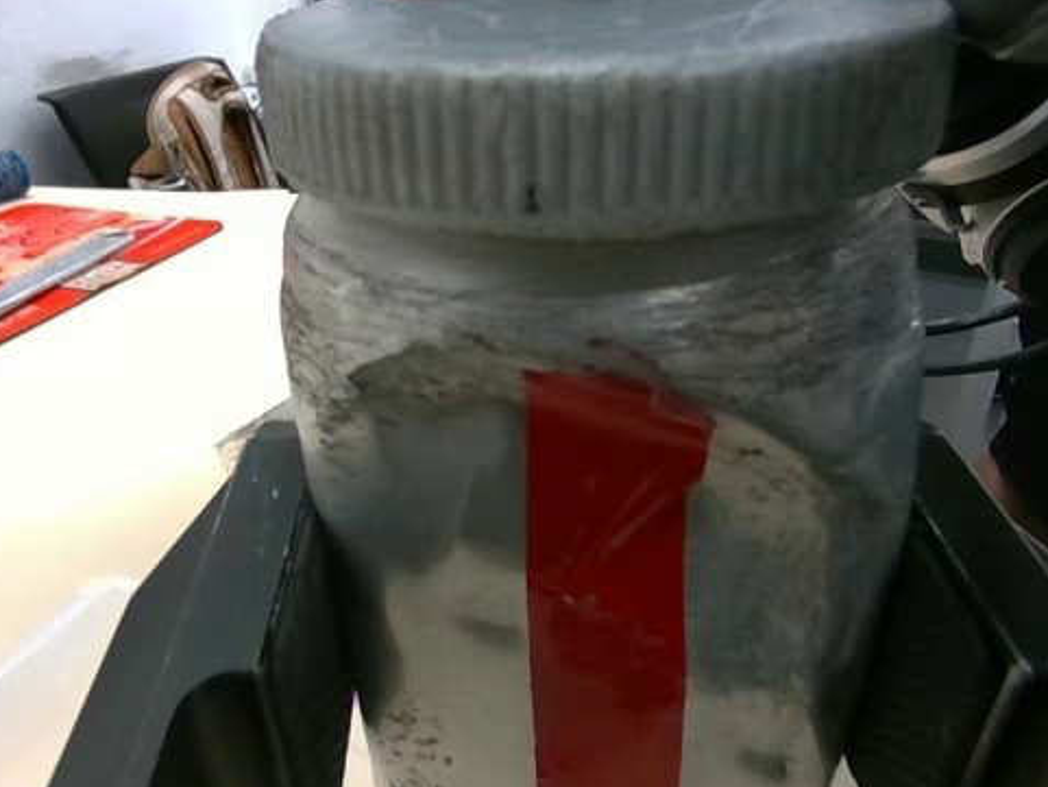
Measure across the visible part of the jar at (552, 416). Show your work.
Actual span: about 4.6 cm
Edges: (297, 416), (916, 416)
Apparent span = 916 - 297 = 619 px
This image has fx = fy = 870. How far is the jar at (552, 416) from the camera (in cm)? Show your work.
Depth = focal length * actual span / apparent span = 870 * 4.6 / 619 = 6.5 cm
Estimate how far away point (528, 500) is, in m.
0.06
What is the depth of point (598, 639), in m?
0.06
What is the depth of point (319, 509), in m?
0.07
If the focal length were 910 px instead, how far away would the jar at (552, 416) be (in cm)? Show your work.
Depth = focal length * actual span / apparent span = 910 * 4.6 / 619 = 6.8 cm
